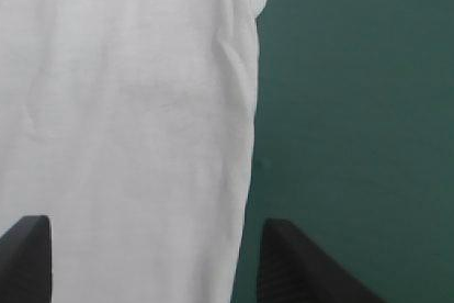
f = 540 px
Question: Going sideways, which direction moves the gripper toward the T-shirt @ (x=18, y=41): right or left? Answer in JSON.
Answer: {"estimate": "left"}

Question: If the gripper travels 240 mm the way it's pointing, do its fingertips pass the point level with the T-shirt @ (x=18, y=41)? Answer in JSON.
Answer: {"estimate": true}

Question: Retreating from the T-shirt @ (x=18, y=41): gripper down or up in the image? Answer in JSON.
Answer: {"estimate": "down"}

